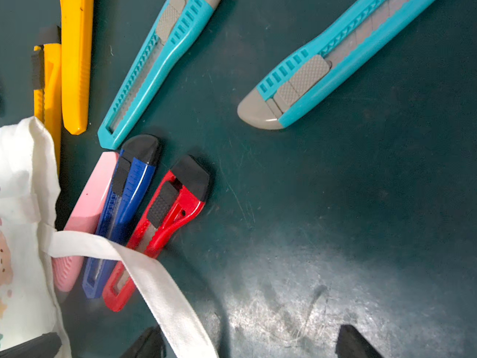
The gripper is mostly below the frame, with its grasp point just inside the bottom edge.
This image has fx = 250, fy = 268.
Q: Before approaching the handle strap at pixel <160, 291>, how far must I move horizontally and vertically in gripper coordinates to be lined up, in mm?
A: Go 59mm left and 45mm down.
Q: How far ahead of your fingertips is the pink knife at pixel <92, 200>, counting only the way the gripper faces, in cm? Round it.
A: The pink knife at pixel <92, 200> is 14cm ahead.
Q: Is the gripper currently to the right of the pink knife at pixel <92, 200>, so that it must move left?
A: yes
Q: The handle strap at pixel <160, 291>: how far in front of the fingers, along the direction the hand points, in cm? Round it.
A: It's 7cm.
